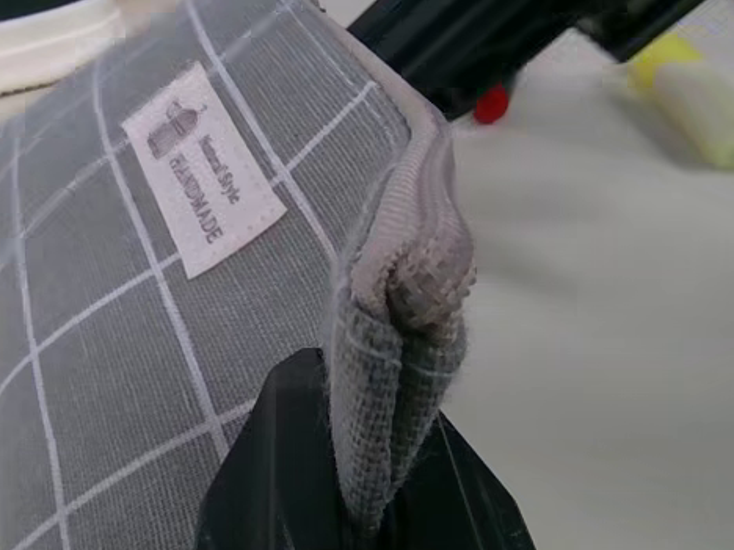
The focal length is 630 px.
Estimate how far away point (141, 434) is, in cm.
11.8
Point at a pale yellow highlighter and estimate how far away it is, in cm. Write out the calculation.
Pixel: (703, 90)
Opposite edges: (684, 131), (730, 85)
Apparent span = √((730 − 684)² + (131 − 85)²) = 65 px
Actual span ≈ 2.8 cm
Depth = focal length × actual span / apparent span = 630 × 2.8 / 65 = 27.1 cm
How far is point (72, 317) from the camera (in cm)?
14.6
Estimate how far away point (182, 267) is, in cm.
13.3
